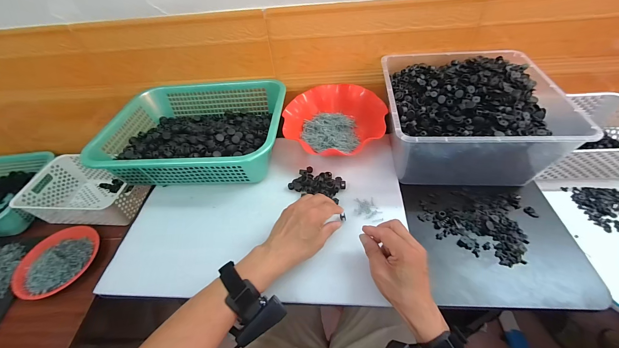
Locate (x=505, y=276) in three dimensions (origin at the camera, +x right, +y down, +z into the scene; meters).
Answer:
(0.302, 0.158, 0.401)

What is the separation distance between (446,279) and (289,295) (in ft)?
0.811

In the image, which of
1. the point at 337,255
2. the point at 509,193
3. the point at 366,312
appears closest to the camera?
the point at 337,255

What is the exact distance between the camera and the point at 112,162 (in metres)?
0.490

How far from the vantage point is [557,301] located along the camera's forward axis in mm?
373

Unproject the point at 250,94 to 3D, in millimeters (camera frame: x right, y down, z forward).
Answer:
(-156, -211, 689)

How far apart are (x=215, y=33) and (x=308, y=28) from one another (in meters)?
0.209

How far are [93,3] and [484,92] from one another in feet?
3.643

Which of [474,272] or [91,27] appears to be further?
[91,27]

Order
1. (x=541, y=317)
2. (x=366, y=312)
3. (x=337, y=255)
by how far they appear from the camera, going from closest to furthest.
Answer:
(x=337, y=255)
(x=366, y=312)
(x=541, y=317)

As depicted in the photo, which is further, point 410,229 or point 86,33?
point 86,33

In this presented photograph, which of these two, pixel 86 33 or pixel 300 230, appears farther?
pixel 86 33

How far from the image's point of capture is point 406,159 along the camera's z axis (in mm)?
475

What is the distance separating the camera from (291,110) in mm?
644

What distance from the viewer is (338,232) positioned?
18.23 inches

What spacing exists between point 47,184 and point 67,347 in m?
0.515

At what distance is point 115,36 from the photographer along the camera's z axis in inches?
24.00

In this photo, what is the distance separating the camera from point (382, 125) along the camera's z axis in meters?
0.546

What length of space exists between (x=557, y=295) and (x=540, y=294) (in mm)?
23

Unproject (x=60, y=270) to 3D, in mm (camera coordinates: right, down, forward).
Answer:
(-630, 243, 659)

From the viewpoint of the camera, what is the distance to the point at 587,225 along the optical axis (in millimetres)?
560

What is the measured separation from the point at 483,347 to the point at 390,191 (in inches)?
38.13

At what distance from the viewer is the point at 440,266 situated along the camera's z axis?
425 millimetres
